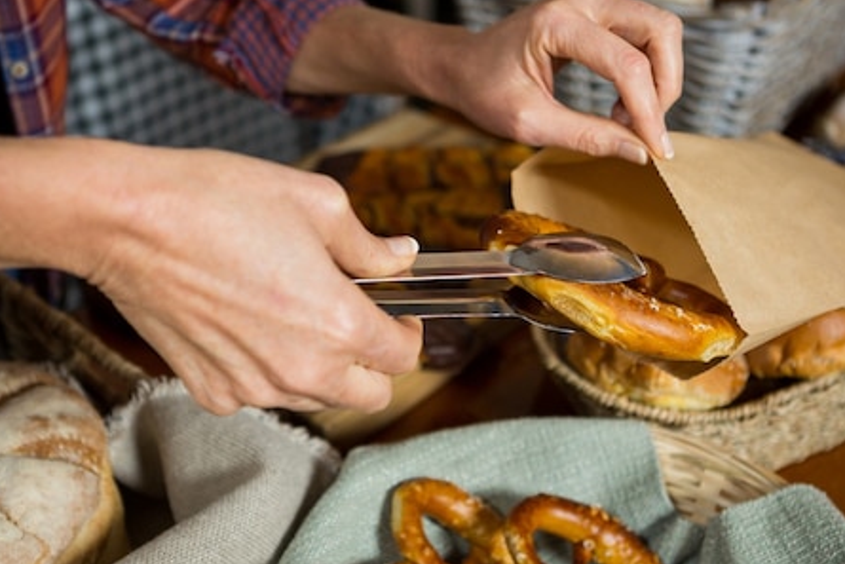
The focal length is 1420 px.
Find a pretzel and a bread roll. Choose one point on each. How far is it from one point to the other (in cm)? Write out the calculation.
Pretzel: pixel (627, 302), depth ≈ 66.6 cm
Bread roll: pixel (656, 376), depth ≈ 75.8 cm
Gap in the image plane ≈ 5.2 cm
Depth gap = 75.8 - 66.6 = 9.2 cm
Distance = √(gap in the image plane² + depth gap²) = √(5.2² + 9.2²) = 10.6 cm
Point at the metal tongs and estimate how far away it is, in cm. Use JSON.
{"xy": [492, 274], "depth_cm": 63.9}
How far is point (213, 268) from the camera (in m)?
0.594
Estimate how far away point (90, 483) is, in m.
0.699
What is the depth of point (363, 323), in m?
0.613
